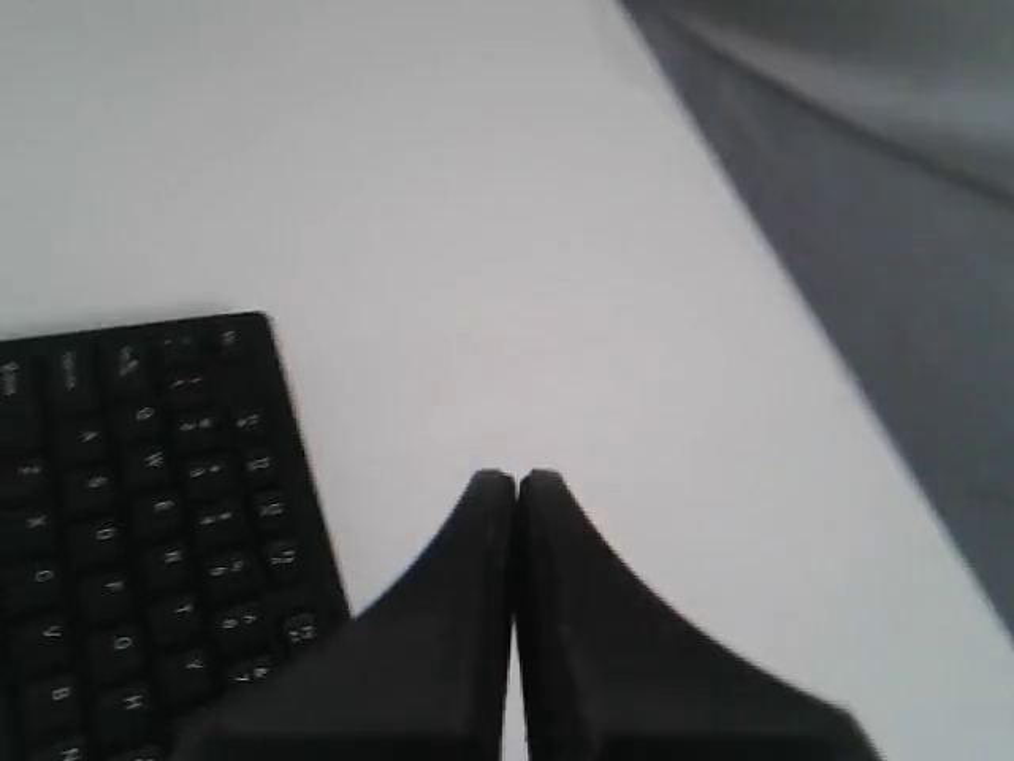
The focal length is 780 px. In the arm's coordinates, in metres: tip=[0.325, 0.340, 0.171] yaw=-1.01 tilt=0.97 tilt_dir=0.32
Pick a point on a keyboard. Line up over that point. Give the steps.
Keyboard: pixel (141, 509)
Going straight down, the gripper lands at: (305, 735)
Offset right in the picture ≈ -0.071 m
Offset up in the picture ≈ 0.068 m
Picture right, in the arm's axes = (cos(yaw), sin(yaw)) = (cos(-1.01), sin(-1.01)) = (0.532, -0.847)
Picture up, in the arm's axes = (-sin(yaw), cos(yaw)) = (0.847, 0.532)
Move = offset right * picture right + offset up * picture up = -0.071 * (0.532, -0.847) + 0.068 * (0.847, 0.532) = (0.020, 0.096) m
Target = tip + move = (0.325, 0.340) + (0.020, 0.096) = (0.345, 0.436) m
Distance to move = sqrt(0.020^2 + 0.096^2) = 0.098 m
Already lined up (within 0.02 m)? 0.098 >= 0.02, so no
